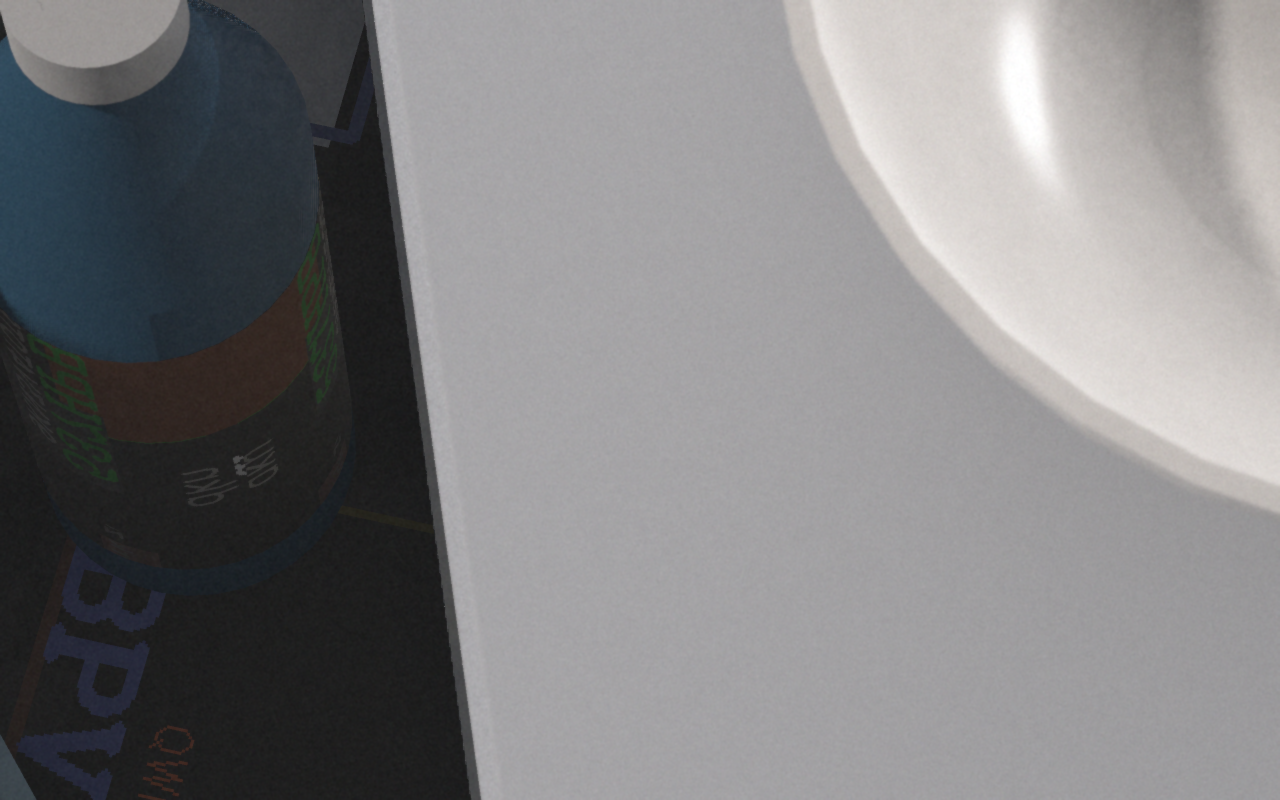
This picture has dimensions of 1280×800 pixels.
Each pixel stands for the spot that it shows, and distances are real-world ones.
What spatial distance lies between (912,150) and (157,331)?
284 millimetres

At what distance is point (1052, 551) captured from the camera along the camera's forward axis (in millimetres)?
483

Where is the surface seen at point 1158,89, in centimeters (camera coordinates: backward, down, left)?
(-50.2, -3.7, -6.2)

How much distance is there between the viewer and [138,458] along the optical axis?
2.586 feet

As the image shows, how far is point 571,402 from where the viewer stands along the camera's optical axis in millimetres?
490

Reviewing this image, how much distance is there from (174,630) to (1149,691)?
405 mm

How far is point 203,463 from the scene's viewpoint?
31.21 inches

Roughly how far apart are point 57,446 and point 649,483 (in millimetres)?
334

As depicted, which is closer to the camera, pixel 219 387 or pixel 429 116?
pixel 429 116

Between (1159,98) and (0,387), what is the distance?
420 millimetres

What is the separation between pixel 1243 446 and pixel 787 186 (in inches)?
2.62

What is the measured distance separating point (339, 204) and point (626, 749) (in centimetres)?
42.8

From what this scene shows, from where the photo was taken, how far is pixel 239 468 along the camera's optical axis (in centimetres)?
80.1

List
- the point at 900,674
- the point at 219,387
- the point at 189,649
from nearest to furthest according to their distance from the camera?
the point at 900,674 → the point at 219,387 → the point at 189,649

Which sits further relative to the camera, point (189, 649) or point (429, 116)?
point (189, 649)

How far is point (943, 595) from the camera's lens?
0.481 m

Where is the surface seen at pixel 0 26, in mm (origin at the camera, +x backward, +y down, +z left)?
(-906, -80, 137)

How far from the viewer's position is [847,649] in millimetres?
478

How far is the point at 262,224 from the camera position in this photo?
731mm

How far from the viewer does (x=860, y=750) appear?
0.473 meters

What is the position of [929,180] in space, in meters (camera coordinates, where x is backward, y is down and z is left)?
(-0.476, -0.025, -0.033)

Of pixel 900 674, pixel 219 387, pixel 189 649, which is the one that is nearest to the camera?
pixel 900 674
